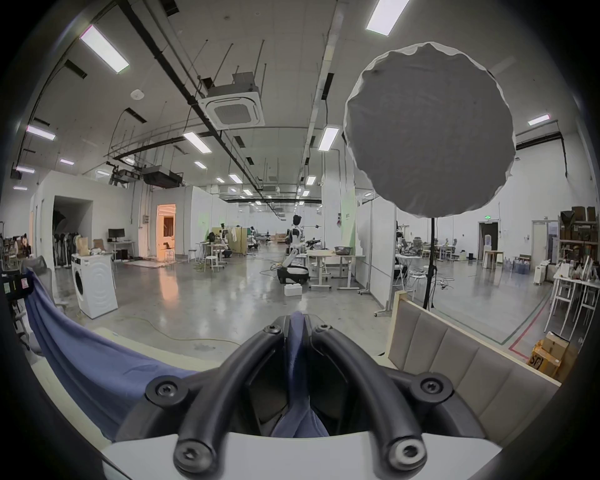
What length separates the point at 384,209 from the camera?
98.96 inches

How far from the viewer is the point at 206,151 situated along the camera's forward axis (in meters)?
4.026

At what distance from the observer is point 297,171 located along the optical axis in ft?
24.326

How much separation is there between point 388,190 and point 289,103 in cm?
533.2

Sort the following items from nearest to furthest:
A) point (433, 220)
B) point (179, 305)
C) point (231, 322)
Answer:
point (433, 220) → point (231, 322) → point (179, 305)

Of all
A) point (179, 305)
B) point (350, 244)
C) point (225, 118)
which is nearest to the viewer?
point (179, 305)

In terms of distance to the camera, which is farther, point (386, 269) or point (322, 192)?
point (322, 192)

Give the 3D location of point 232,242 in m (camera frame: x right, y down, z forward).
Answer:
(-2.611, 0.095, 6.545)

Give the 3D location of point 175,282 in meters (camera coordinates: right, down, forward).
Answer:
(-2.928, 0.988, 3.433)

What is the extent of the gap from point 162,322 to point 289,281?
254.6 centimetres

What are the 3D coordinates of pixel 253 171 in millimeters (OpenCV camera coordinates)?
(-2089, -3088, 7394)

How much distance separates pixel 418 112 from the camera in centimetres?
47.3

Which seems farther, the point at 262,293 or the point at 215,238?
the point at 215,238

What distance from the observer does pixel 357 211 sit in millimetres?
3868

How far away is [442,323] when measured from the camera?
478mm

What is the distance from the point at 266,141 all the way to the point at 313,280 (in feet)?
18.728

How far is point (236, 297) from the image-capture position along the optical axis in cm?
298.1

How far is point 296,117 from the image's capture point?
16.390ft

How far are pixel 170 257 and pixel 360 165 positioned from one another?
23.682 ft

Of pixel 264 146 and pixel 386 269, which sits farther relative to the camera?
pixel 264 146

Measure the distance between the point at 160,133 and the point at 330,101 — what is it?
617.7 cm

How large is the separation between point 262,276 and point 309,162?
15.758 feet

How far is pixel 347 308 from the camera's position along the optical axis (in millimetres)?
2566
